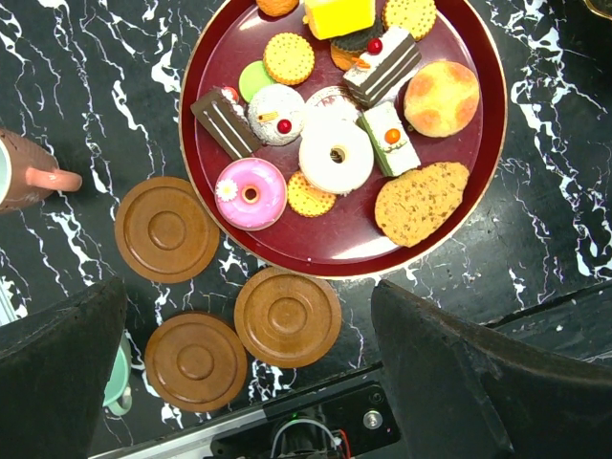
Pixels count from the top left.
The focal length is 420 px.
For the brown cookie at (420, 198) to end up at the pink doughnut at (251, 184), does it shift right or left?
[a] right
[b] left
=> b
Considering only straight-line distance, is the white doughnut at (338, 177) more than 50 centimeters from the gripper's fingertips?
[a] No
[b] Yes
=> a
